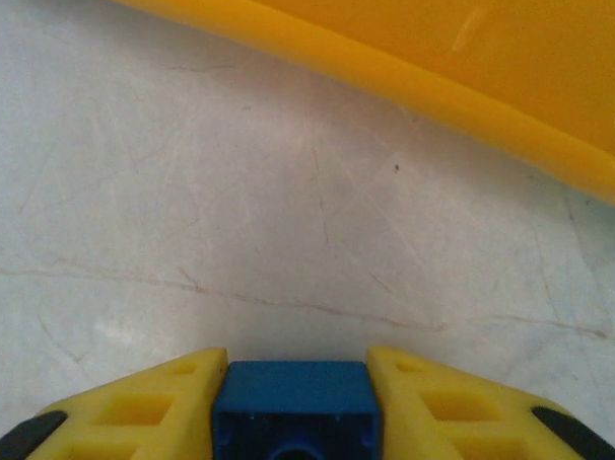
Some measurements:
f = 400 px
What's the left-right, up-down, front-back correction to get the jaws on the orange-yellow bin near (507,57)? 2.6 centimeters right, 6.9 centimeters up, 1.4 centimeters back
distance left right from fingers to the blue lego near (277,409)? 0.4 centimeters left
